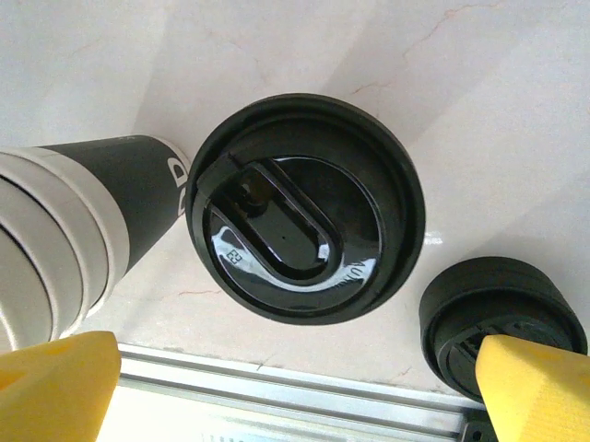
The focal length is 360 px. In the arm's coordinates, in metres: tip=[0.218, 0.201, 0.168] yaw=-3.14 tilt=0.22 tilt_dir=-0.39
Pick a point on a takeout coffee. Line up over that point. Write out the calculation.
Takeout coffee: pixel (303, 230)
Spot straight below the gripper: (317, 283)
Gap right in the picture ≈ -0.005 m
Gap up in the picture ≈ 0.019 m
Picture right, in the arm's axes = (cos(yaw), sin(yaw)) = (cos(-3.14), sin(-3.14)) = (-1.000, -0.002)
Picture up, in the arm's axes = (-sin(yaw), cos(yaw)) = (0.002, -1.000)
Move = gap right · picture right + gap up · picture up = -0.005 · (-1.000, -0.002) + 0.019 · (0.002, -1.000) = (0.005, -0.019) m
New position = tip + move = (0.218, 0.201) + (0.005, -0.019) = (0.223, 0.182) m
Length of the move = √(0.005² + (-0.019)²) = 0.01965 m
Already lined up (within 0.02 m)? 0.01965 < 0.02, so yes
